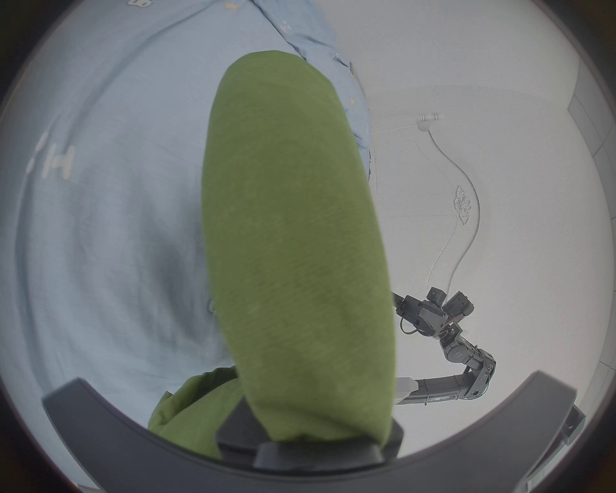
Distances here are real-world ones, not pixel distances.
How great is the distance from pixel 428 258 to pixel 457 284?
0.213 m

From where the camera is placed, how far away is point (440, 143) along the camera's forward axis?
2.582 feet

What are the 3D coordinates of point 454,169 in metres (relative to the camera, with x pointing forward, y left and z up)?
(0.735, -0.876, 0.460)

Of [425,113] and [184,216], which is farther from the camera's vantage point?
[425,113]

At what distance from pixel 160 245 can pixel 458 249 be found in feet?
3.596

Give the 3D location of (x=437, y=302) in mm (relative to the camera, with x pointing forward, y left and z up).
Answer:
(290, -277, -121)

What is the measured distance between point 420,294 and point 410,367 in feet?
1.390

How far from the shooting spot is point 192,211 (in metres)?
0.148

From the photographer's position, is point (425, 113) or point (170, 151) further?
point (425, 113)

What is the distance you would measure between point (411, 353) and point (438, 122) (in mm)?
1501

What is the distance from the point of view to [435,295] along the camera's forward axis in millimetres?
300

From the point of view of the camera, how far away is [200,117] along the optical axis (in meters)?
0.139

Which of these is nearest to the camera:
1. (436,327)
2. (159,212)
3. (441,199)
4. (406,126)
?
(159,212)

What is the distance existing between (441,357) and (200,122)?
48.18 inches

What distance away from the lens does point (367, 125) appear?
685 millimetres

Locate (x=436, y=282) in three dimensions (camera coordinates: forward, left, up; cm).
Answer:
(73.1, -68.2, -18.9)

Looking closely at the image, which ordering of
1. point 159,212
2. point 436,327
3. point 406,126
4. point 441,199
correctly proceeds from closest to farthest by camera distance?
point 159,212 < point 436,327 < point 441,199 < point 406,126

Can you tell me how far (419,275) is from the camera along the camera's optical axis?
2.579 ft

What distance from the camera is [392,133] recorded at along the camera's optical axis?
3.149 feet

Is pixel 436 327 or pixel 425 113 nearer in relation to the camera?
pixel 436 327

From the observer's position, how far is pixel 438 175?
0.782 m

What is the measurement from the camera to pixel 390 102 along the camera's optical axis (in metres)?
1.057

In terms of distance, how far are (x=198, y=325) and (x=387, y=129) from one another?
4.711 ft
